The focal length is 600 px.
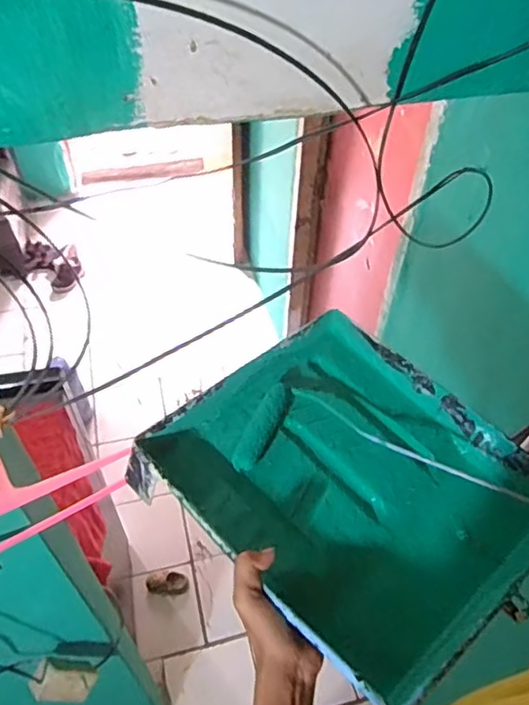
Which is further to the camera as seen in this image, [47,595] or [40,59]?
[47,595]

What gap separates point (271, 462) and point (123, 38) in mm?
402

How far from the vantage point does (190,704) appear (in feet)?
6.602

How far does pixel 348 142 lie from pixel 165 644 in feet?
6.179

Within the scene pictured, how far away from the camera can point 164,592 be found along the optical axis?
7.332ft

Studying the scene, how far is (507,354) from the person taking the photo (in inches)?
44.00

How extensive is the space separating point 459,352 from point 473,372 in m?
0.057

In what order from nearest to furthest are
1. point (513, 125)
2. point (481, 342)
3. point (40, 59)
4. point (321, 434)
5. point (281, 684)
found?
point (40, 59) → point (281, 684) → point (321, 434) → point (513, 125) → point (481, 342)

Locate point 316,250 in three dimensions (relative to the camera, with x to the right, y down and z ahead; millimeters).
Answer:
(216, -420, 2457)

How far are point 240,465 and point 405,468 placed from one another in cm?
17.4

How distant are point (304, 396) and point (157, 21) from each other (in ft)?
1.298

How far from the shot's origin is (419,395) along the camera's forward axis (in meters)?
0.665

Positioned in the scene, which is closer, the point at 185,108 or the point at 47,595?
the point at 185,108

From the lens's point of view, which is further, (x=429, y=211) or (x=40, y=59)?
(x=429, y=211)

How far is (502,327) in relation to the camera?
43.77 inches

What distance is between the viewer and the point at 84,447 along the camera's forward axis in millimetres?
1674

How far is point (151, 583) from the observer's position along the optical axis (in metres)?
2.240

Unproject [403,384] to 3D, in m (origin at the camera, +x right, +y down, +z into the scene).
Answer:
(0.161, 0.037, 0.678)

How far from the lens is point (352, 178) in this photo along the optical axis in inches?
82.57

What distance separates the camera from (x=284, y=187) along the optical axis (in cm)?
270.6

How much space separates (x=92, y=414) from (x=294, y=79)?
260.5 cm

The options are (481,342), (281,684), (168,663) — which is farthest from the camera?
(168,663)

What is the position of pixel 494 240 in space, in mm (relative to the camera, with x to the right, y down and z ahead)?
(412, -200, 1051)
